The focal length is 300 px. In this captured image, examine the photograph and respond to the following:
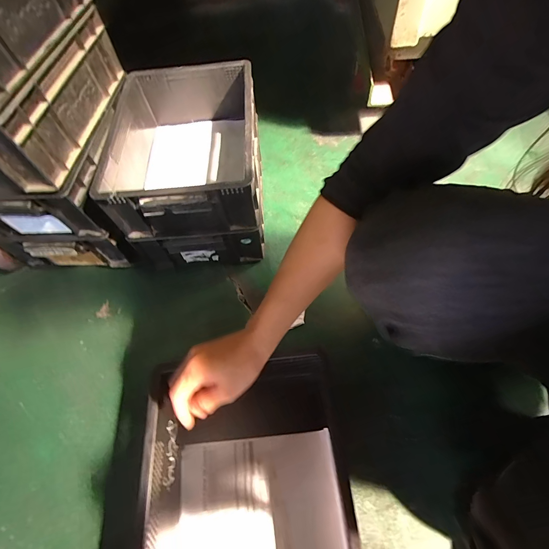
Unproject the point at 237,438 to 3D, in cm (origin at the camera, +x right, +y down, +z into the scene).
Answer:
(-5.9, 26.0, 48.1)

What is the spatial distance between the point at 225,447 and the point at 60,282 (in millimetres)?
484

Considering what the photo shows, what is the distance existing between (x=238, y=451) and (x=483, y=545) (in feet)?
1.226

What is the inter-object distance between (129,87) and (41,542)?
772mm

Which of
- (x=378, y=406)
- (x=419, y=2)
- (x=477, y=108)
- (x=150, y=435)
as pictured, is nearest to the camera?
(x=477, y=108)

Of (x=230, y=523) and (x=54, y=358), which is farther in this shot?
(x=54, y=358)

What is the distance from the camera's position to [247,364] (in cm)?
31.5

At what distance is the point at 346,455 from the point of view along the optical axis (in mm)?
454

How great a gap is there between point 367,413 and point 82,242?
1.917ft

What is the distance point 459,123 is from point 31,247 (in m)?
0.695

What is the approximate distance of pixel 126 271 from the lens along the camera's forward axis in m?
0.643

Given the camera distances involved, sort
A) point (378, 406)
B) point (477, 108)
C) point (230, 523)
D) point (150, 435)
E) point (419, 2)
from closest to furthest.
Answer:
point (477, 108) < point (150, 435) < point (230, 523) < point (378, 406) < point (419, 2)

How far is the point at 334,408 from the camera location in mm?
494

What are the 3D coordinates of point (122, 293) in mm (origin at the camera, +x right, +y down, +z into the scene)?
(-316, 39, 629)

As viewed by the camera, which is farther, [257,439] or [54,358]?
[54,358]

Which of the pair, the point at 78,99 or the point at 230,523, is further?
the point at 78,99

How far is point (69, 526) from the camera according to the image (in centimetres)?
44.9

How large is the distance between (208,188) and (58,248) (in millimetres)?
344

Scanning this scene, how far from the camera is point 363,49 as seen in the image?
865 mm

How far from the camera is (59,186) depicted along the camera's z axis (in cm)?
45.0

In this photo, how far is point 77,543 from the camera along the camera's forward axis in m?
0.439

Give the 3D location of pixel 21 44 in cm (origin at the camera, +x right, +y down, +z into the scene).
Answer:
(-32.2, -29.3, 38.6)

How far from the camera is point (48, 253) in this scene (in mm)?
580
